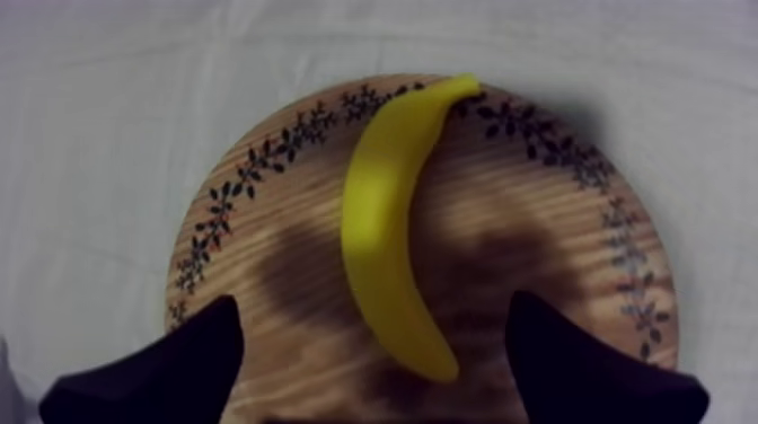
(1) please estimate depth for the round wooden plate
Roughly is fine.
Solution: 21 centimetres
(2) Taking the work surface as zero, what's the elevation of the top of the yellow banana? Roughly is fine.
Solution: 4 centimetres
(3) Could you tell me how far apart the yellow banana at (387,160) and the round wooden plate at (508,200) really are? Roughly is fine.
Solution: 6 centimetres
